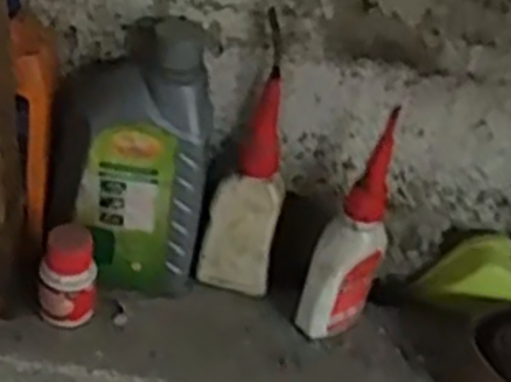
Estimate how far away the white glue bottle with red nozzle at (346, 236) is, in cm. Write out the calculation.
Endpoints: (400, 106), (305, 336)
Real size: about 17.5 cm
Size in the image = sqrt((400 - 305)^2 + (336 - 106)^2) = 249 px
Focal length: about 940 px
Distance from the camera = focal length * real size / size in the image = 940 * 17.5 / 249 = 66.1 cm
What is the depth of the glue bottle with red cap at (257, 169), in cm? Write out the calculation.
Endpoints: (274, 8), (221, 288)
Real size: about 20.5 cm
Size in the image = sqrt((274 - 221)^2 + (288 - 8)^2) = 285 px
Distance from the camera = focal length * real size / size in the image = 940 * 20.5 / 285 = 67.6 cm
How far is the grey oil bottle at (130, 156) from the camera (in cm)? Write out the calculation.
Endpoints: (146, 17), (114, 288)
Real size: about 19.7 cm
Size in the image = sqrt((146 - 114)^2 + (288 - 17)^2) = 273 px
Distance from the camera = focal length * real size / size in the image = 940 * 19.7 / 273 = 67.8 cm
